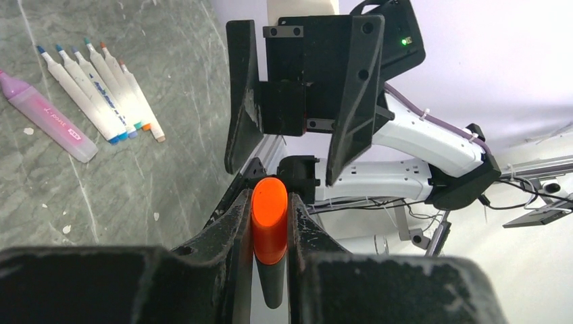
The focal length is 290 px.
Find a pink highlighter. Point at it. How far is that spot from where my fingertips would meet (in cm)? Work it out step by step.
Where the fingertips would meet: pixel (273, 198), depth ≈ 14.9 cm
Pink highlighter: pixel (26, 99), depth ≈ 25.0 cm
Forward = object depth - fingertip depth = 25.0 - 14.9 = 10.1 cm
Right of the fingertips ≈ -21.9 cm
Down from the fingertips ≈ -7.3 cm
Total distance = √(forward² + right² + down²) = √(10.1² + (-21.9)² + (-7.3)²) = 25.2 cm
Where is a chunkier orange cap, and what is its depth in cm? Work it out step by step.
Pixel: (269, 200)
Edge pixels: (269, 177), (269, 264)
Apparent size = 264 - 177 = 87 px
True size ≈ 3.7 cm
Distance from the camera = focal length × true size / apparent size = 290 × 3.7 / 87 = 12.3 cm
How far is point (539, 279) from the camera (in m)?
1.145
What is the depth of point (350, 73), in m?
0.209
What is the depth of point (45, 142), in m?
0.269
